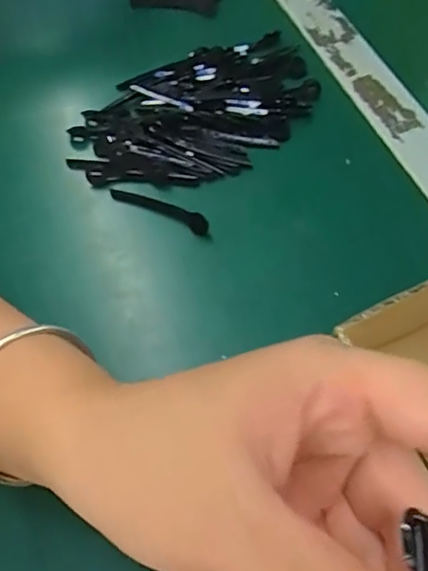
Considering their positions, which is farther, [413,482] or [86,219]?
[86,219]

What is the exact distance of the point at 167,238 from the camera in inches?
12.82

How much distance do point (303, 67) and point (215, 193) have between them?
134 millimetres

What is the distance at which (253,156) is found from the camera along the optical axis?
35.7cm

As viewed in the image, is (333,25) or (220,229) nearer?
(220,229)

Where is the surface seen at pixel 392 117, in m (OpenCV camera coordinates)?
(0.124, -0.117, 0.372)

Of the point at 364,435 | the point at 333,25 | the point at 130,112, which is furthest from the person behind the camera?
the point at 333,25

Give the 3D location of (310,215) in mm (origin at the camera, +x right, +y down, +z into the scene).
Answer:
(62, -45, 339)

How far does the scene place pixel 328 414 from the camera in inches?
5.36

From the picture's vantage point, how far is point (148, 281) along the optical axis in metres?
0.315

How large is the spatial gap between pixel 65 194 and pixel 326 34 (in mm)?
242

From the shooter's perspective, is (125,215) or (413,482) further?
(125,215)

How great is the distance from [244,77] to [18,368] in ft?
0.919

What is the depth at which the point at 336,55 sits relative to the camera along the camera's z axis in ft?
1.333

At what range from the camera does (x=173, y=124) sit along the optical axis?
0.359 metres

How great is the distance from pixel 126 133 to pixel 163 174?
1.68 inches

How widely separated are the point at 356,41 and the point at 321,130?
102 millimetres

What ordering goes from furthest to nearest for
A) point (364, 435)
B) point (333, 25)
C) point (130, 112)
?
point (333, 25), point (130, 112), point (364, 435)

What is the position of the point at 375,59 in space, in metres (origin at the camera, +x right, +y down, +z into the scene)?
(0.120, -0.169, 0.399)

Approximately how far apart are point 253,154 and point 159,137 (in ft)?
0.210

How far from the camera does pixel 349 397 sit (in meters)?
0.134

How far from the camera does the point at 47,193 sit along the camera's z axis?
351 millimetres

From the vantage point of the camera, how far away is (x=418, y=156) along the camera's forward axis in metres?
0.352
